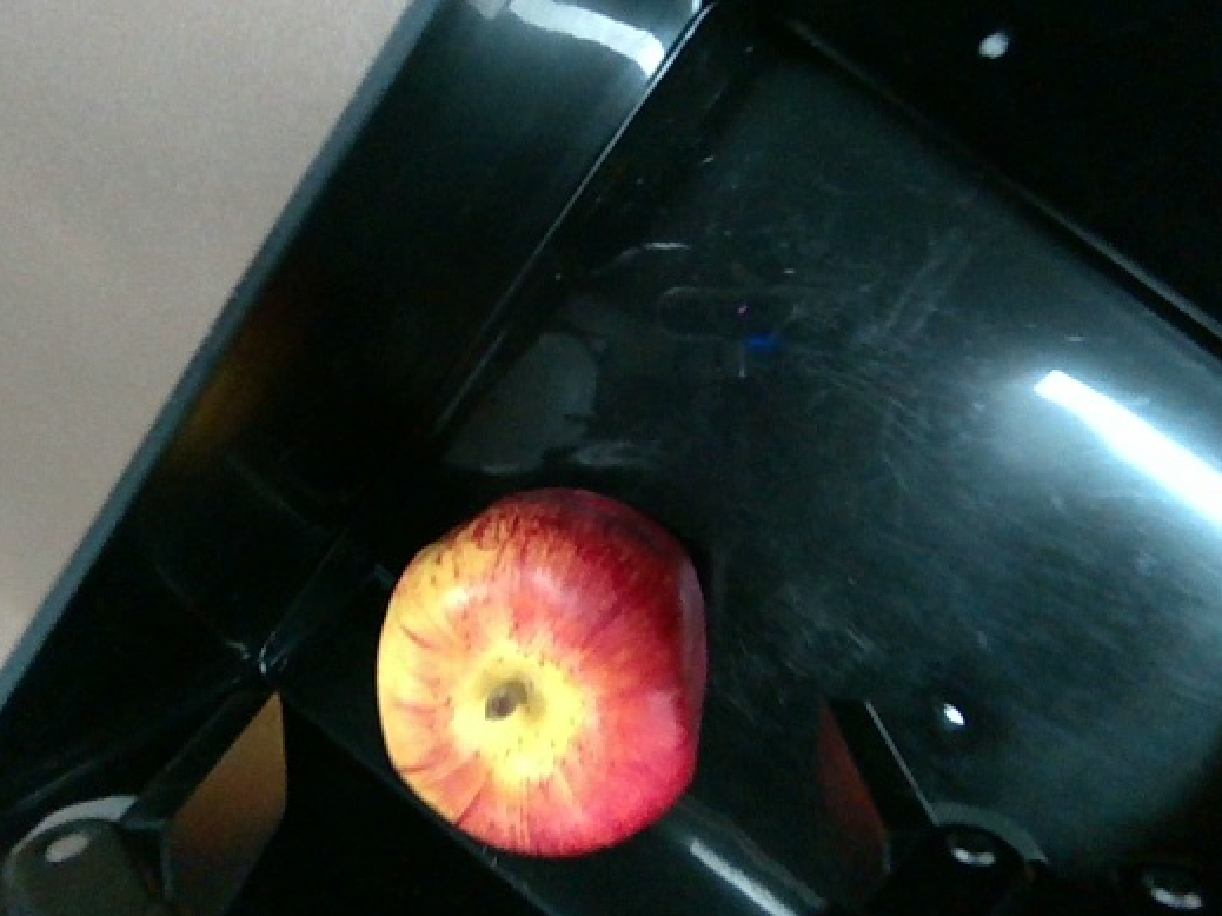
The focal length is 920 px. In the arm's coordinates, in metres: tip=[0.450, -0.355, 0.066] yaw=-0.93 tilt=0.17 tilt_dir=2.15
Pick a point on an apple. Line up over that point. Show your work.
Apple: at (540, 662)
Going straight down, the gripper lands at: (555, 749)
Offset right in the picture ≈ -0.002 m
Offset up in the picture ≈ 0.015 m
Picture right, in the arm's axes = (cos(yaw), sin(yaw)) = (cos(-0.93), sin(-0.93)) = (0.598, -0.802)
Picture up, in the arm's axes = (-sin(yaw), cos(yaw)) = (0.802, 0.598)
Move = offset right × picture right + offset up × picture up = -0.002 × (0.598, -0.802) + 0.015 × (0.802, 0.598) = (0.011, 0.011) m
New position = tip + move = (0.450, -0.355) + (0.011, 0.011) = (0.461, -0.344) m
Distance to move = √(0.011² + 0.011²) = 0.016 m
Lined up to begin with (within 0.02 m)? 0.016 < 0.02, so yes
